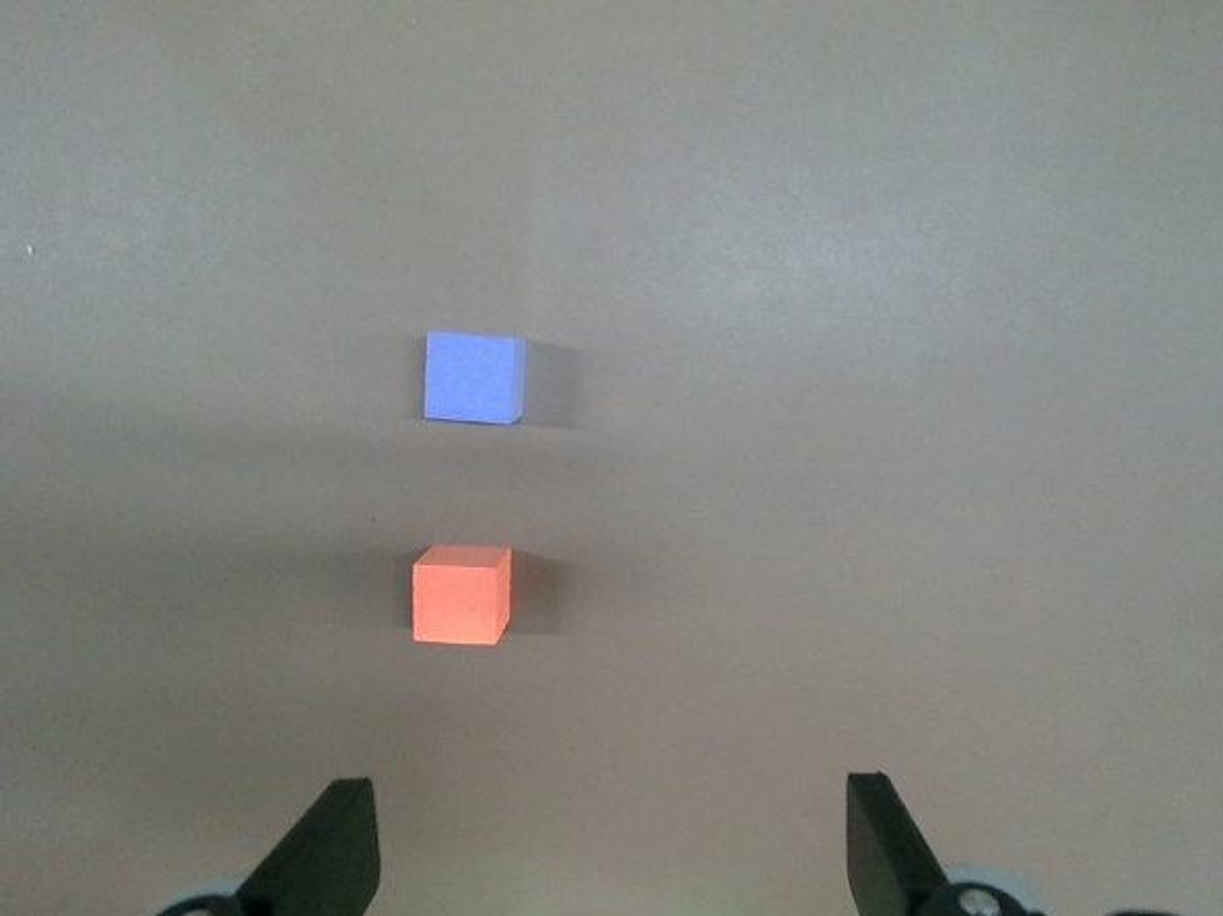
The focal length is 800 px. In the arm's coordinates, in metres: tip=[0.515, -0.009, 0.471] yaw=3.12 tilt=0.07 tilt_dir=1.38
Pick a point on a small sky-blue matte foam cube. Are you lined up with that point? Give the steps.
Small sky-blue matte foam cube: at (475, 372)
Going straight down, the gripper lands at: (652, 462)
Error right in the image ~ -0.120 m
Error up in the image ~ 0.073 m
Image right, in the arm's axes = (cos(yaw), sin(yaw)) = (cos(3.12), sin(3.12)) = (-1.000, 0.022)
Image up, in the arm's axes = (-sin(yaw), cos(yaw)) = (-0.022, -1.000)
Move = error right * image right + error up * image up = -0.120 * (-1.000, 0.022) + 0.073 * (-0.022, -1.000) = (0.118, -0.076) m
Goal = tip + move = (0.515, -0.009) + (0.118, -0.076) = (0.633, -0.085) m
Length of the move = sqrt(0.118**2 + (-0.076)**2) = 0.140 m
Lined up (within 0.02 m)? 0.140 >= 0.02, so no
